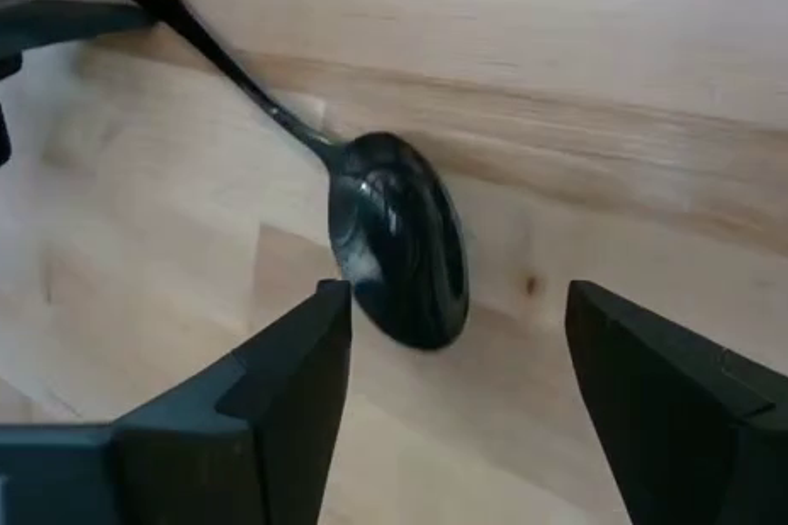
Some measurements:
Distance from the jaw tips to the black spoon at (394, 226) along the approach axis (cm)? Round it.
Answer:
Around 3 centimeters.
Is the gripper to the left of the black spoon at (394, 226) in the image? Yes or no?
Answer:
No.
